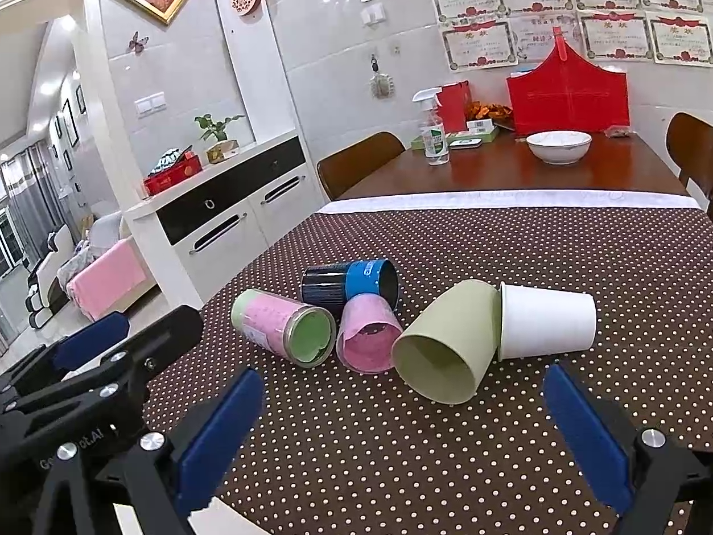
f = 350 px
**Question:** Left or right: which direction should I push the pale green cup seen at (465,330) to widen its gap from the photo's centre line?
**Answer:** Right

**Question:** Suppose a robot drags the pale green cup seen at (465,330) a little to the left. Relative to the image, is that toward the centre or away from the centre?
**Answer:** Toward the centre

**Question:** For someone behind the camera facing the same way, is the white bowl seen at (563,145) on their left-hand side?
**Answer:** No

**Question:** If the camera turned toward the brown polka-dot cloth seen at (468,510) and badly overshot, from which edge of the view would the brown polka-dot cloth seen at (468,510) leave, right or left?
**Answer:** Left

